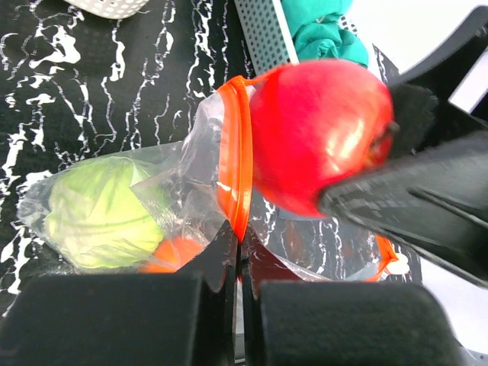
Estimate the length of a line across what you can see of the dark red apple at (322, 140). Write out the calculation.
True span ≈ 5.9 cm
Opposite edges: (319, 60), (324, 187)
Apparent span = √((324 - 319)² + (187 - 60)²) = 127 px
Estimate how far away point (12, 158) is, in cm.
26.1
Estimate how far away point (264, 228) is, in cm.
44.6
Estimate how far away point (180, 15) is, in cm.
41.1
